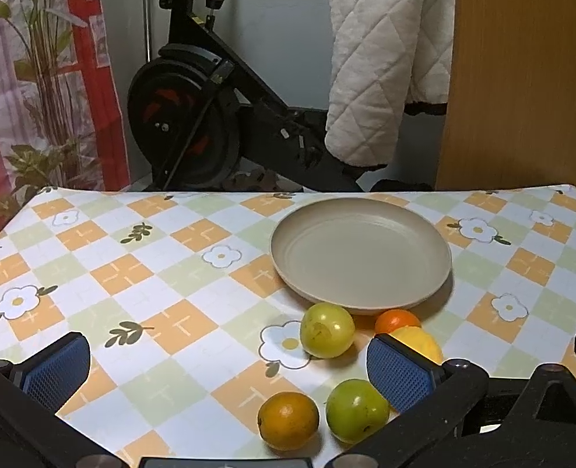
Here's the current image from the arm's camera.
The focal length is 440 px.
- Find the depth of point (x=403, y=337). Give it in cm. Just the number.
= 32.0
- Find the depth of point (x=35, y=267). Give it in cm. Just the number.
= 45.9
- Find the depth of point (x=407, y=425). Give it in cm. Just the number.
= 7.4
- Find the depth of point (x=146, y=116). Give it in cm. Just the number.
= 142.1
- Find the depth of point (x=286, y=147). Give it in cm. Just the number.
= 127.8
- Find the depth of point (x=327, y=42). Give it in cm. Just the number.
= 132.3
